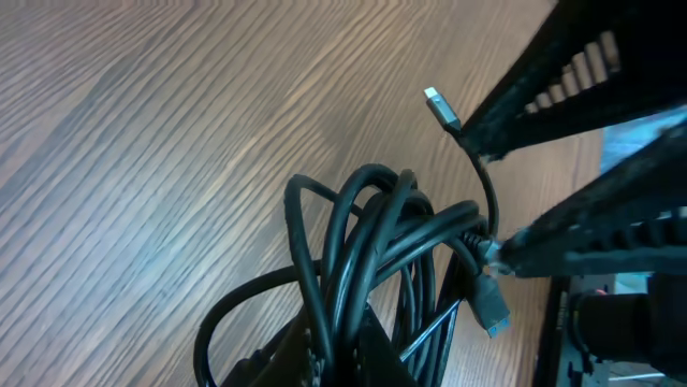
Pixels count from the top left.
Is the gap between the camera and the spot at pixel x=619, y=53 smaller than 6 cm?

no

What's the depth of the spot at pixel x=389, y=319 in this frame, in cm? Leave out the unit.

31.1

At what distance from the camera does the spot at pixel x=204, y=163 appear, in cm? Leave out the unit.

28.6

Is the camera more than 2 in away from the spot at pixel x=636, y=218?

yes

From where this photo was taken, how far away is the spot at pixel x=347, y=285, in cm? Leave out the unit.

8.7

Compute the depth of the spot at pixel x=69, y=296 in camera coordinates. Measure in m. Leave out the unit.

0.223

